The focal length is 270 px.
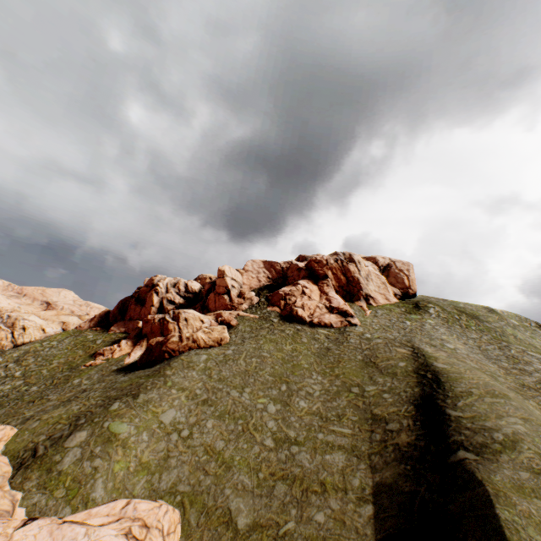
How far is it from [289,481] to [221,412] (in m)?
8.55

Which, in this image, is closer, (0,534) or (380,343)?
(0,534)

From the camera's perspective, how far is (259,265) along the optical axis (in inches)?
2343

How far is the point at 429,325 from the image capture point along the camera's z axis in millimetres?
43688

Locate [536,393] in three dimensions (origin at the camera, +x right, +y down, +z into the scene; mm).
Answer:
(26782, 12390, 27250)

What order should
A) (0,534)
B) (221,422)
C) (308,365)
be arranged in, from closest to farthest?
1. (0,534)
2. (221,422)
3. (308,365)

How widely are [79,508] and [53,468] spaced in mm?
3652

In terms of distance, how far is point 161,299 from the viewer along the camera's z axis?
53656 mm

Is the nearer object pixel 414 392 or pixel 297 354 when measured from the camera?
pixel 414 392

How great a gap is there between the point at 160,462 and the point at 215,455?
3.77m

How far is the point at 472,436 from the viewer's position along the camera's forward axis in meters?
16.1

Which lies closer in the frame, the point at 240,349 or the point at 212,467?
the point at 212,467

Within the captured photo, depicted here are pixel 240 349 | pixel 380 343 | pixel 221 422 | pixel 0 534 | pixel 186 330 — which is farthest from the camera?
pixel 186 330

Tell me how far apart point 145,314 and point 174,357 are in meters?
22.3

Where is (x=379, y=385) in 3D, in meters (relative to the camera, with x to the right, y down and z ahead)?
(10.77, 11.35, 26.81)

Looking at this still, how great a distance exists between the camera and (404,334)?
38875 mm

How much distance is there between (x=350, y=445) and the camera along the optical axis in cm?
1994

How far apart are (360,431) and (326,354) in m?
13.4

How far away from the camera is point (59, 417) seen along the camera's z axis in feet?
74.8

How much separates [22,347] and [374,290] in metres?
62.4

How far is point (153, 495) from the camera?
16.9m

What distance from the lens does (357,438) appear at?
2058cm

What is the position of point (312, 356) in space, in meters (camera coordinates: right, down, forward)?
(5.23, 10.72, 33.81)
